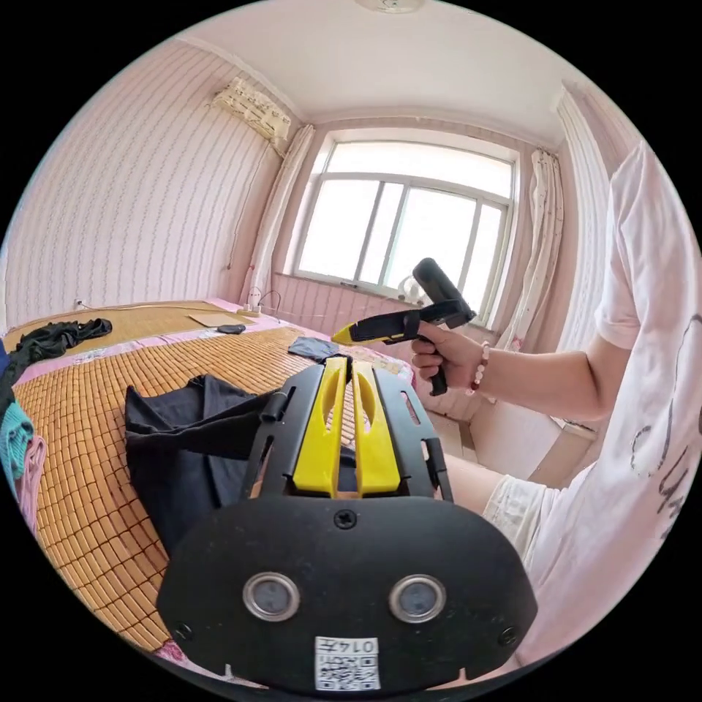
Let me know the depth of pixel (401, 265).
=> 163.1 cm
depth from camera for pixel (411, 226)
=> 153.8 cm
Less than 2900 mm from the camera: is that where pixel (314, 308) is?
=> Yes
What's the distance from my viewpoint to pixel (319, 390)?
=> 9.6 cm
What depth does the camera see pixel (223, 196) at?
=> 123.7 cm
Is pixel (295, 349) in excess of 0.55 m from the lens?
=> Yes
